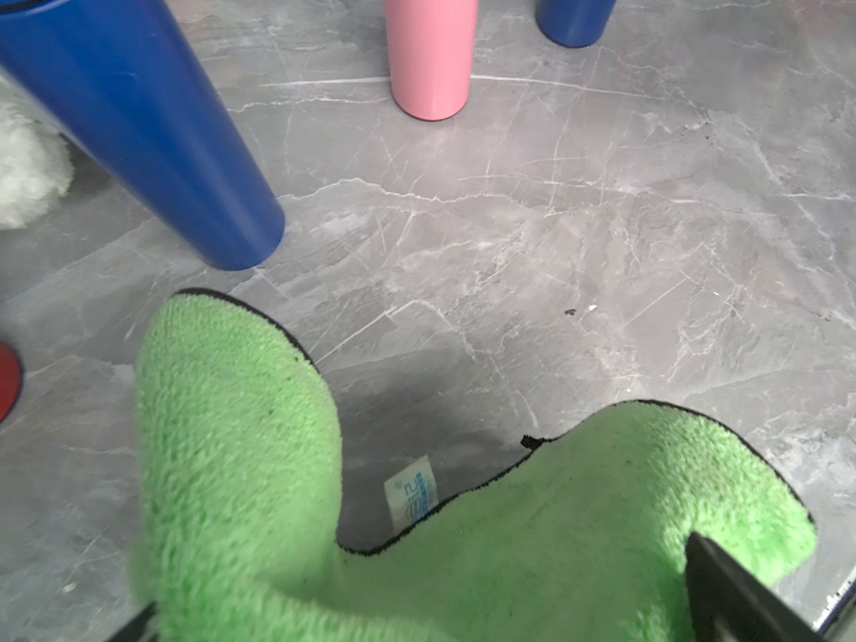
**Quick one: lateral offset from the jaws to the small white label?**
41 mm left.

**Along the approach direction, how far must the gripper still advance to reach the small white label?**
Roughly 140 mm.

